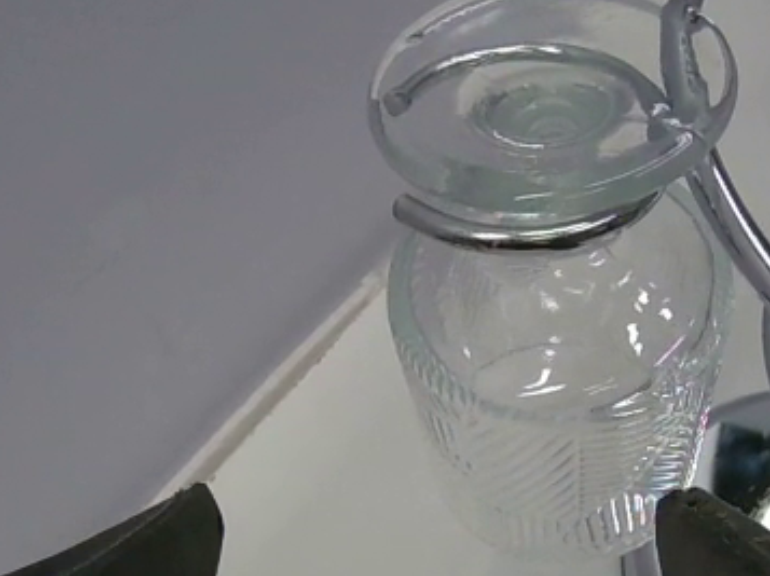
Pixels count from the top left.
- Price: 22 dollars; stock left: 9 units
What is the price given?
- The price given is 22 dollars.
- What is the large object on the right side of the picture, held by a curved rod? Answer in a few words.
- A clear jar
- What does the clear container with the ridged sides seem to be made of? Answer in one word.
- Glass
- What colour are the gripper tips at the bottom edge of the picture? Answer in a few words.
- Black or very dark
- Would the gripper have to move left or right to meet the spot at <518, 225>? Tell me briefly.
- The spot at <518, 225> lies to the gripper's right.
